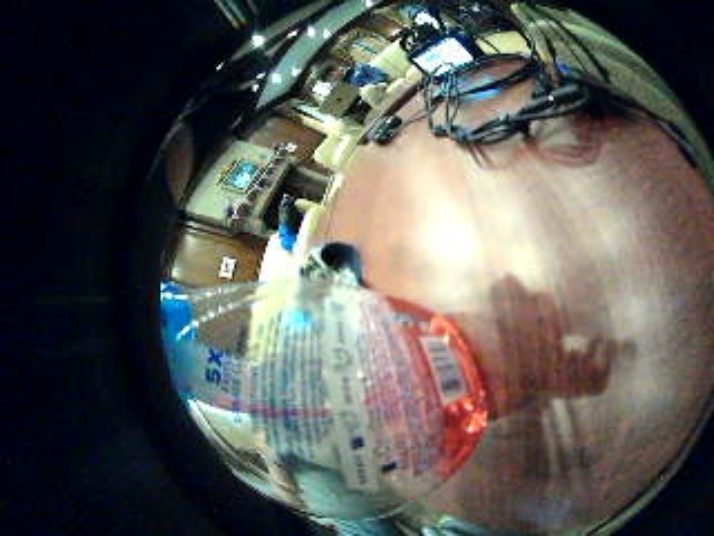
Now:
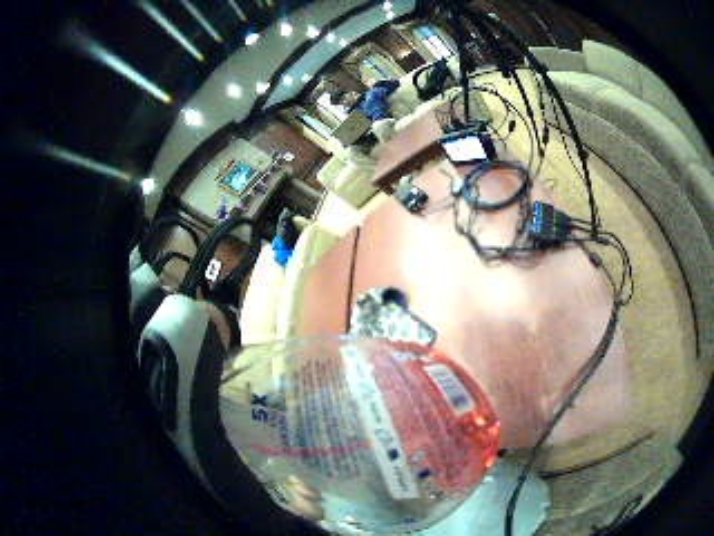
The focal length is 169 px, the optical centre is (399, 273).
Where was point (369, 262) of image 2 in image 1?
[344, 217]
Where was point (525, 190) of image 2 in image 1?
[522, 68]
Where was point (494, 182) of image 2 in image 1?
[481, 75]
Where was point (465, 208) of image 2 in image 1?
[446, 109]
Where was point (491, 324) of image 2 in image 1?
[515, 264]
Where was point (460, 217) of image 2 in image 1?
[441, 119]
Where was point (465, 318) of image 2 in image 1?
[452, 258]
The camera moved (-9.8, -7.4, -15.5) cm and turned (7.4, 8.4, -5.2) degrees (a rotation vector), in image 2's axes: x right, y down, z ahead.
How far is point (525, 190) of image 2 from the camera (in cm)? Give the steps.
In image 1: (522, 68)
Lens distortion: too large to triangulate
Depth by eye ≈ 29.2 cm
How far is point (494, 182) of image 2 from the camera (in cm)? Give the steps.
In image 1: (481, 75)
Lens distortion: too large to triangulate
Depth by eye ≈ 36.5 cm
